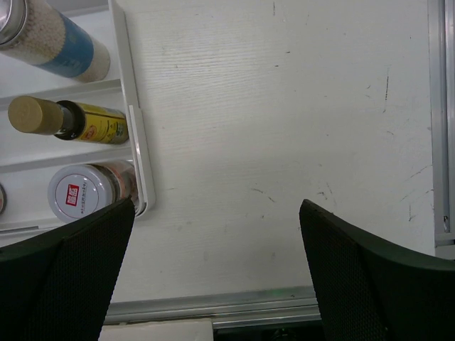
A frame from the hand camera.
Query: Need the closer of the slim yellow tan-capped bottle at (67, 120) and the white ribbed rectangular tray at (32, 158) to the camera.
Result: The slim yellow tan-capped bottle.
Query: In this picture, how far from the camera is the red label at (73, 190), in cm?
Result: Approximately 27 centimeters.
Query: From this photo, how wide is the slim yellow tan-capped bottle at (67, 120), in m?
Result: Approximately 0.03 meters.
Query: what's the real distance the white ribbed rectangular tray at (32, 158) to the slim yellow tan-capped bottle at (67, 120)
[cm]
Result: Approximately 18 centimeters.
